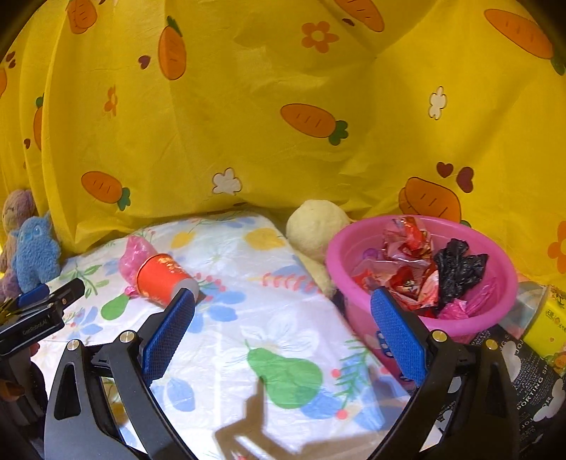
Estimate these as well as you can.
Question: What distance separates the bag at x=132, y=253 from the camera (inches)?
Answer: I'd say 10.9 inches.

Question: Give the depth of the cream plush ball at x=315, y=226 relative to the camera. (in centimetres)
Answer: About 42.6 centimetres from the camera.

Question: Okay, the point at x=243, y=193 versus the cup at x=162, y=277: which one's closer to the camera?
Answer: The cup at x=162, y=277 sits closer.

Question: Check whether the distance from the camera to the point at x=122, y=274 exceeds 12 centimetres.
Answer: Yes.

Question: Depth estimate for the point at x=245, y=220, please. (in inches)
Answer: Maybe 18.6 inches.

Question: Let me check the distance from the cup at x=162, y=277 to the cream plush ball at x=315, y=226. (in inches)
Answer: About 11.4 inches apart.

